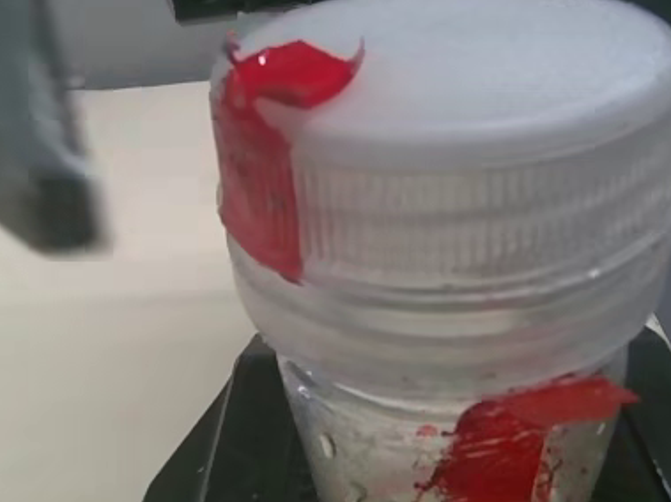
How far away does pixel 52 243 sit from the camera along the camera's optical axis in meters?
0.066

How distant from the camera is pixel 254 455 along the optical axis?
6.1cm

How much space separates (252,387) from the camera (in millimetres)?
66

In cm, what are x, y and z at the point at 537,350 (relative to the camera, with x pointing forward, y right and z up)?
(5.3, 1.5, -0.8)

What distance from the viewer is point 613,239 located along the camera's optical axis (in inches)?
2.03

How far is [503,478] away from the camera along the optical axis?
5.7cm

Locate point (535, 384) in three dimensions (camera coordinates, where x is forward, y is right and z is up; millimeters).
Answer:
(54, 16, -10)

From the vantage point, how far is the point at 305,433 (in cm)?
6.3

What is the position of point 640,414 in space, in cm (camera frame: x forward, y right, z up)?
(5.9, 2.6, -1.4)

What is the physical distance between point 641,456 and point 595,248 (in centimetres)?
1.9

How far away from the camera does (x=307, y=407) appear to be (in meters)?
0.060

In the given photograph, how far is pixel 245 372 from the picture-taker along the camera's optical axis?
0.068 m

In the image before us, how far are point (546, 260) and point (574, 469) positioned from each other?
0.81 inches

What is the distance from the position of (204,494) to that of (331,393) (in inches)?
0.55

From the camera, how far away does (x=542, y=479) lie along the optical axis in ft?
0.190

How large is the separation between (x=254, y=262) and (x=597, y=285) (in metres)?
0.027
